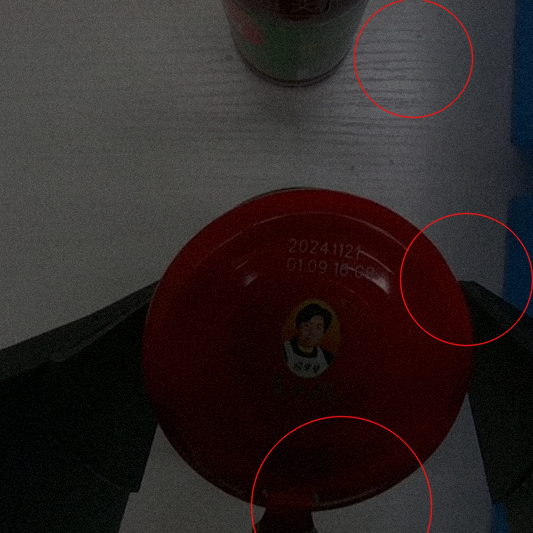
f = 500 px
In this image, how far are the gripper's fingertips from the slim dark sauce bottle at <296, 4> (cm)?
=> 8.0 centimeters
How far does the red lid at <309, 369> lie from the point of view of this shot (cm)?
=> 9.5 centimeters
